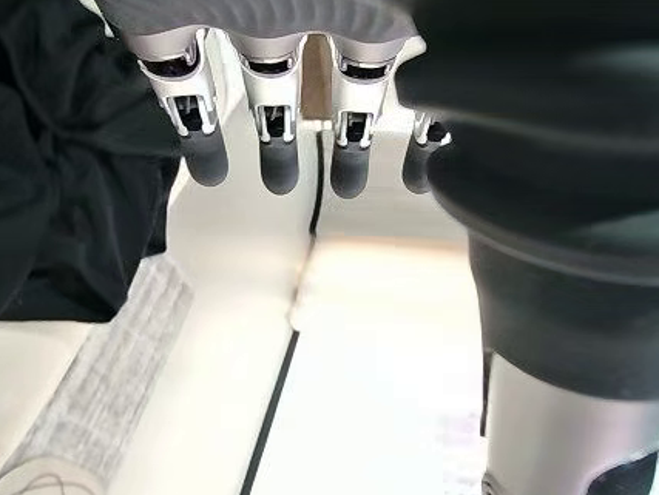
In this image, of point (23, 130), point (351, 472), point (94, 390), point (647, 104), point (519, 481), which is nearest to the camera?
point (647, 104)

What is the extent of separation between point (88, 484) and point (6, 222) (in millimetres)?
992

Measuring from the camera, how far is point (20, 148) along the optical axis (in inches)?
13.86

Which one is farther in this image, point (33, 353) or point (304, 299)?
point (304, 299)

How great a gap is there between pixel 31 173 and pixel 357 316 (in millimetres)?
2062

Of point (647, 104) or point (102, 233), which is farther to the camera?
point (102, 233)

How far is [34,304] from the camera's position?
37.3cm

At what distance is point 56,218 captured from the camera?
0.374 meters

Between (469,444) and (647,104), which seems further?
(469,444)

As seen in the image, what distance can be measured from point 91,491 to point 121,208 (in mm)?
977

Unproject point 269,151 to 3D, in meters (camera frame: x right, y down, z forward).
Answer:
(-0.020, -0.031, 0.165)

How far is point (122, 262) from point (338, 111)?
1.125ft

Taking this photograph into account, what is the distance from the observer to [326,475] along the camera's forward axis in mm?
2018

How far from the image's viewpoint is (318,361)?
2.372 m

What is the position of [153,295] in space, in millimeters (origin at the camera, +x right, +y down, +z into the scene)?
(-472, 132, 1281)

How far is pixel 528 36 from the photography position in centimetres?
4.9

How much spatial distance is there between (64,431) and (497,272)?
1.166 metres

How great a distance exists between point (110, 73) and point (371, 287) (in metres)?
2.124

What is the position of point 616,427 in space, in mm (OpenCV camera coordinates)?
(36, 23, 61)

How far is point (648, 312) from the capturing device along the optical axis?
52 mm

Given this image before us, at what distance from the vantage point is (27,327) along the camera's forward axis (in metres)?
0.394

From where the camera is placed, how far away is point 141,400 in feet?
4.110

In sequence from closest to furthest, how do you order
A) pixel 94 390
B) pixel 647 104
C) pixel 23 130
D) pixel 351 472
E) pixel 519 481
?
1. pixel 647 104
2. pixel 519 481
3. pixel 23 130
4. pixel 94 390
5. pixel 351 472
